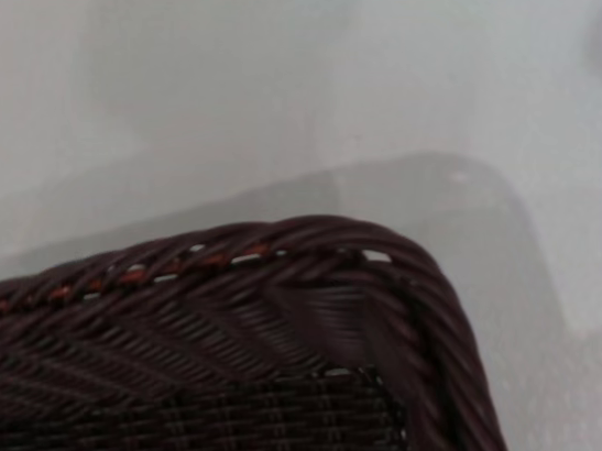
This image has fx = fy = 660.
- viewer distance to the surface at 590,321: 10.5 in
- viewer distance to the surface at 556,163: 11.0 in
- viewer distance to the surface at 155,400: 11.2 in
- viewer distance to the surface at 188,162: 12.3 in
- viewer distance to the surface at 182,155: 12.3 in
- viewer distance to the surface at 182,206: 12.2 in
